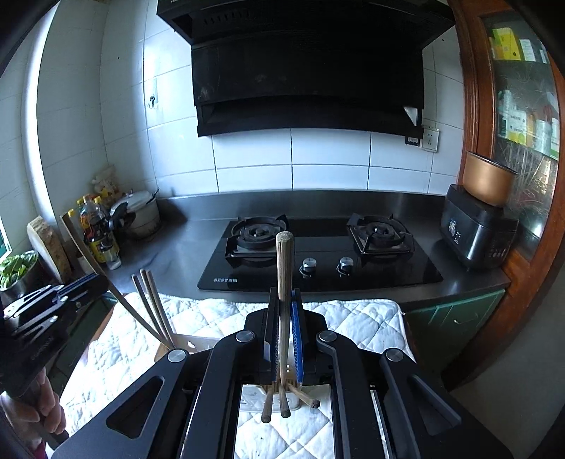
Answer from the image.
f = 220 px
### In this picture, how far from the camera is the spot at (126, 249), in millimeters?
773 mm

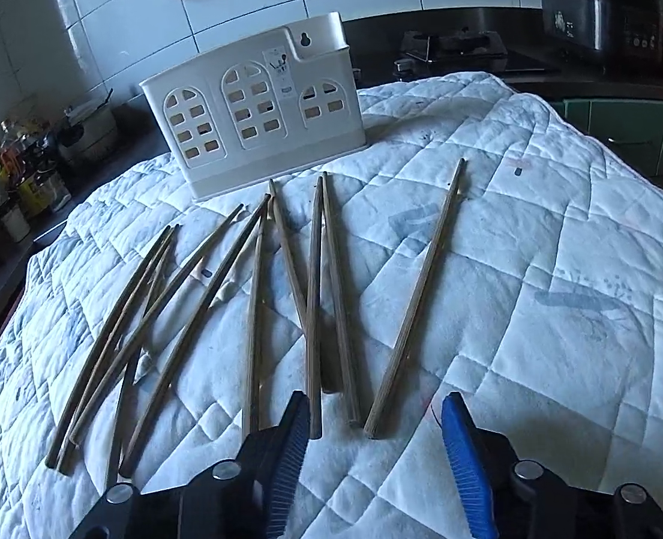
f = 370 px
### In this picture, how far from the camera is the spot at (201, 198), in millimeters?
369 mm

